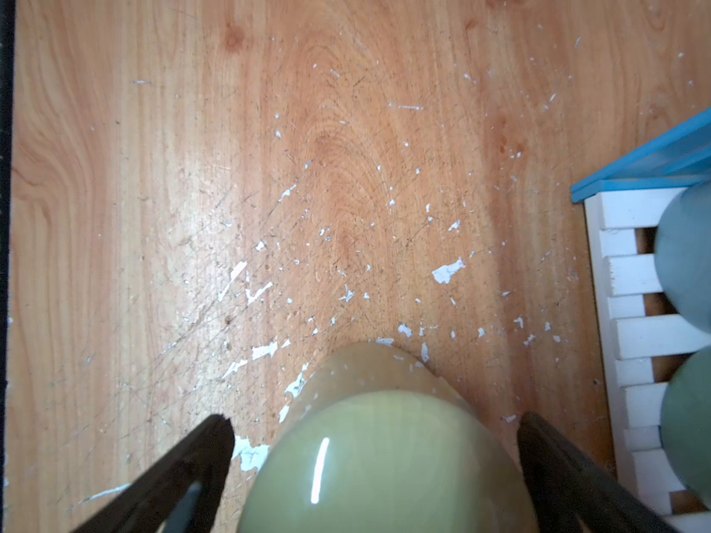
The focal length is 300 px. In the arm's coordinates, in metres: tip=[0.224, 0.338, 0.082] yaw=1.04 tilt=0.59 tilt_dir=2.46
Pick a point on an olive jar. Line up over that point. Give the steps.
Olive jar: pixel (384, 461)
Where the gripper would land: (374, 430)
Offset right in the picture: about -0.001 m
Offset up in the picture: about 0.004 m
Picture right, in the arm's axes = (cos(yaw), sin(yaw)) = (cos(1.04), sin(1.04)) = (0.506, 0.862)
Picture up, in the arm's axes = (-sin(yaw), cos(yaw)) = (-0.862, 0.506)
Move = offset right * picture right + offset up * picture up = -0.001 * (0.506, 0.862) + 0.004 * (-0.862, 0.506) = (-0.004, 0.001) m
Target = tip + move = (0.224, 0.338) + (-0.004, 0.001) = (0.220, 0.339) m
Distance to move = sqrt((-0.004)^2 + 0.001^2) = 0.004 m
Lined up before moving (within 0.02 m)? 0.004 < 0.02, so yes
